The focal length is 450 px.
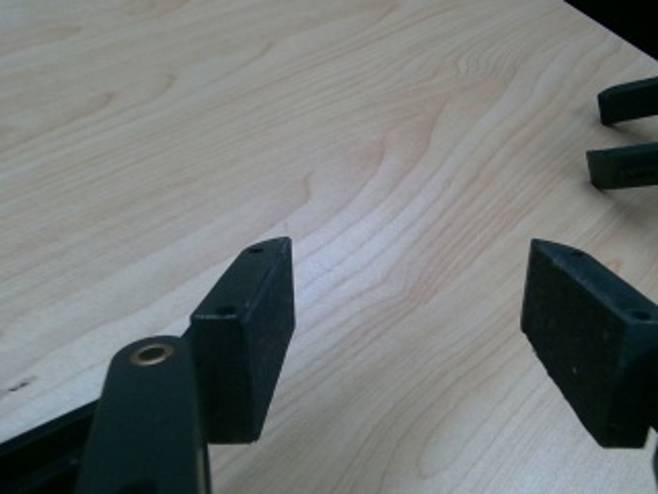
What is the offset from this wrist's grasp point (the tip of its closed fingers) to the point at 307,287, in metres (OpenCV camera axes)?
(-0.028, 0.009, 0.074)

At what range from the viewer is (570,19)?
36.3 centimetres

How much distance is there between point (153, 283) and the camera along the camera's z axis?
17.8 centimetres

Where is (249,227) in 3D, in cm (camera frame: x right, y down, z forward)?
(-3.4, -0.8, 19.8)

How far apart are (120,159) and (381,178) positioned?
0.400ft

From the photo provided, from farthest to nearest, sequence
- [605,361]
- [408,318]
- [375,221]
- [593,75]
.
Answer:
[593,75] > [375,221] > [408,318] > [605,361]

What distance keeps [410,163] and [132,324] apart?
15.1 cm

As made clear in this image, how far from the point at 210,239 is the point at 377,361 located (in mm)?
85

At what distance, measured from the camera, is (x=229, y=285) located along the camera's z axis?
8.3cm

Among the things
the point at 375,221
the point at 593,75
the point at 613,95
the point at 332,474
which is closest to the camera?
the point at 332,474

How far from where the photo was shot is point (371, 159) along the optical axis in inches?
9.16

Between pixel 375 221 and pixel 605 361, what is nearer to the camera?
pixel 605 361

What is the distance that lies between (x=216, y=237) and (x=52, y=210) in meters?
0.07

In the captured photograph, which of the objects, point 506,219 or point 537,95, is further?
point 537,95

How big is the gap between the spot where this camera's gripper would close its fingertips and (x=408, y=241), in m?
0.10

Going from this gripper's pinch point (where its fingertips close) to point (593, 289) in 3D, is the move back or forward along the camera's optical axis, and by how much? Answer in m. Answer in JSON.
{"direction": "back", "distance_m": 0.038}

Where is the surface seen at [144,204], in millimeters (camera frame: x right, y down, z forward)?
(-78, -18, 197)

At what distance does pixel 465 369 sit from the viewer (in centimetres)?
17.6

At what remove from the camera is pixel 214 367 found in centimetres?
7.4

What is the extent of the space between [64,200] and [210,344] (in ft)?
0.51

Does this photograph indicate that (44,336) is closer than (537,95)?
Yes

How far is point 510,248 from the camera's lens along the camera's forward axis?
213 millimetres

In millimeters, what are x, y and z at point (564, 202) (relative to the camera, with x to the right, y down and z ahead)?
(130, -25, 236)

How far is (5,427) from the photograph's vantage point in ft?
0.48

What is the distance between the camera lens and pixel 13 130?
210 mm

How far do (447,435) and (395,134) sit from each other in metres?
0.16

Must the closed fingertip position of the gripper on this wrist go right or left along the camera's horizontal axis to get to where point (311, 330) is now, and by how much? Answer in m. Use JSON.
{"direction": "left", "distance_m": 0.026}
